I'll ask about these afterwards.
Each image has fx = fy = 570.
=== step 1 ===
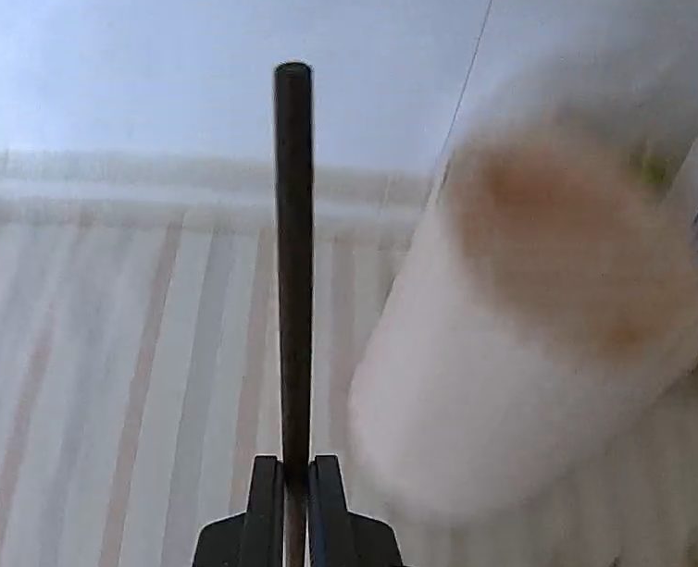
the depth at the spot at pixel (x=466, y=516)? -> Around 13.4 inches.
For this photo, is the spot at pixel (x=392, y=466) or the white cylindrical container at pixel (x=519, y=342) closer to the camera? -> The white cylindrical container at pixel (x=519, y=342).
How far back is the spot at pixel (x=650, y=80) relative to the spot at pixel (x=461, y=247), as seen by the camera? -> Around 5.4 inches.
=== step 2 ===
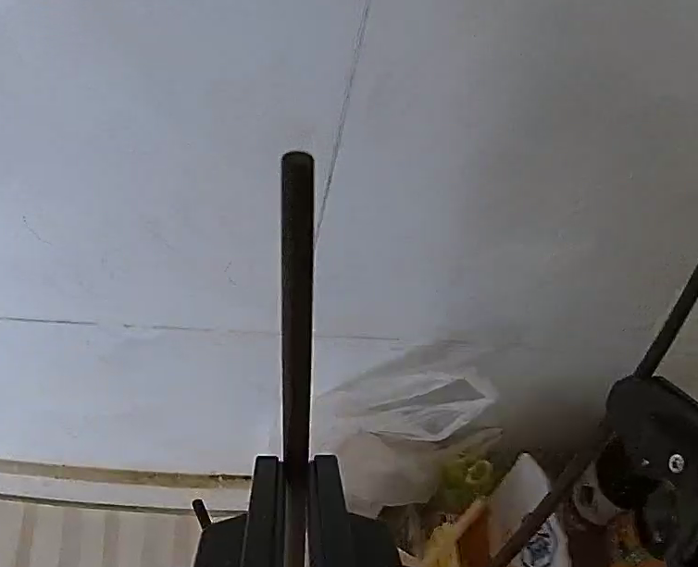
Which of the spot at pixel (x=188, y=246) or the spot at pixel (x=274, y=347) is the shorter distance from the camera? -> The spot at pixel (x=188, y=246).
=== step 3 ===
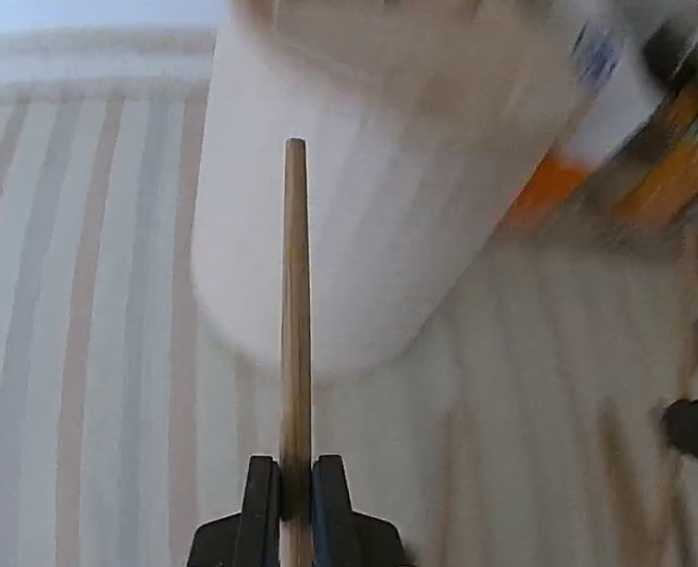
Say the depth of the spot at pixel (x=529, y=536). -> Around 12.7 inches.
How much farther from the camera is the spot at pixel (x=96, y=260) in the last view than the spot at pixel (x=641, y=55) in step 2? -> 4.4 inches.
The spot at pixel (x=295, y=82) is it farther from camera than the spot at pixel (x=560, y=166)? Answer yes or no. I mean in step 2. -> No.
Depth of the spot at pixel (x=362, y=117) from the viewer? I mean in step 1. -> Around 15.7 inches.
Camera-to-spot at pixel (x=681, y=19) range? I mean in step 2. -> Around 8.2 inches.
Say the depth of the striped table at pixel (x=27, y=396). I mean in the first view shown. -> Around 13.5 inches.
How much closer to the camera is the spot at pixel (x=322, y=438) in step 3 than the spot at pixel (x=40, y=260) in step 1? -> 3.7 inches.
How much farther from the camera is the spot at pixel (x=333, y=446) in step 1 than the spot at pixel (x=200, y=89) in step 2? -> 5.7 inches.
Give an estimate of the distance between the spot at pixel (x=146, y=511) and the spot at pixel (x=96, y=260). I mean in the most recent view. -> Around 6.3 inches.
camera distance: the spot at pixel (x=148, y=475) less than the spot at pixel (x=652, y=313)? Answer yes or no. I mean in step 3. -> Yes.
